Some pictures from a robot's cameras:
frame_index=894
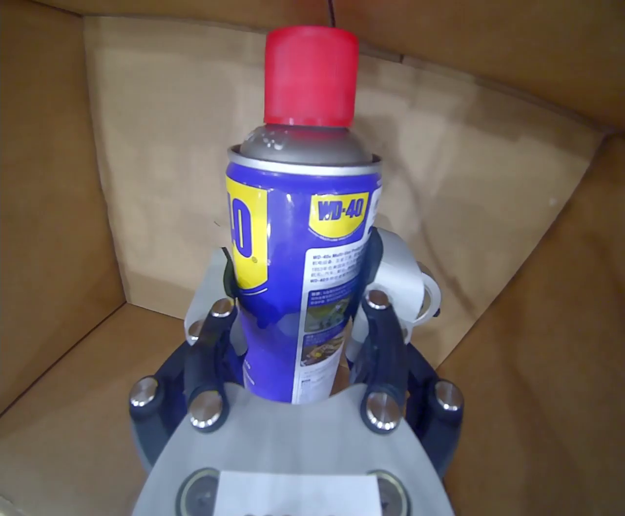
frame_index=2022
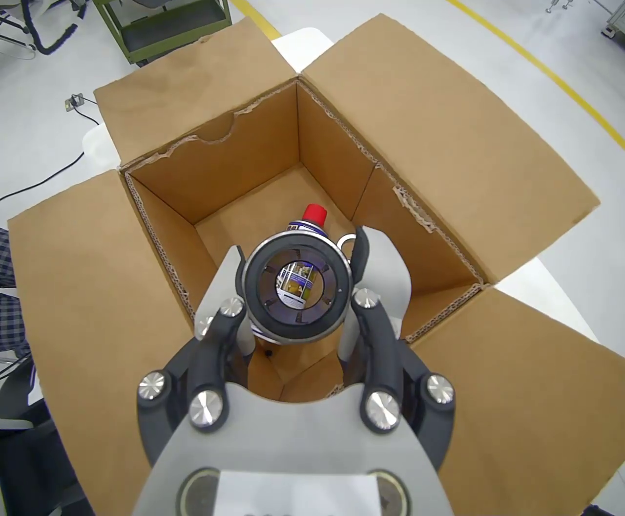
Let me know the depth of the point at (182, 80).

Looking through the camera, the point at (182, 80) is about 10.5 inches away.

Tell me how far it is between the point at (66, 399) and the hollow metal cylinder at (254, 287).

A string stretched from the point at (66, 399) to the hollow metal cylinder at (254, 287) would measure 7.7 inches.

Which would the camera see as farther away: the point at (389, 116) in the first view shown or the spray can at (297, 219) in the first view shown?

Comparing the point at (389, 116) in the first view shown with the spray can at (297, 219) in the first view shown, the object at greater depth is the point at (389, 116) in the first view shown.

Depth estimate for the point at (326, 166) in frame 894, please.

The distance between the lens and the point at (326, 166) in frame 894 is 2.7 inches.

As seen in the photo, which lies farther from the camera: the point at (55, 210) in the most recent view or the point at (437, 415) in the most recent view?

Ranking the point at (55, 210) in the most recent view and the point at (437, 415) in the most recent view by depth, the farther comes out as the point at (55, 210) in the most recent view.

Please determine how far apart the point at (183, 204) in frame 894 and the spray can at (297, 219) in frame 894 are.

The distance from the point at (183, 204) in frame 894 to the spray can at (297, 219) in frame 894 is 4.6 inches.

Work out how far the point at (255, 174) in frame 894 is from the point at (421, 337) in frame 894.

The estimated distance from the point at (421, 337) in frame 894 to the point at (255, 174) in frame 894 is 6.8 inches.

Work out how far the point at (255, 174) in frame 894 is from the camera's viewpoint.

Relative to the camera, the point at (255, 174) in frame 894 sits at a depth of 2.8 inches.

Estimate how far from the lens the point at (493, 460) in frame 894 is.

The camera is separated from the point at (493, 460) in frame 894 by 4.4 inches.

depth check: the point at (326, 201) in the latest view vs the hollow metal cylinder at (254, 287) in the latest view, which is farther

Looking at the point at (326, 201) in the latest view and the hollow metal cylinder at (254, 287) in the latest view, the one further back is the point at (326, 201) in the latest view.

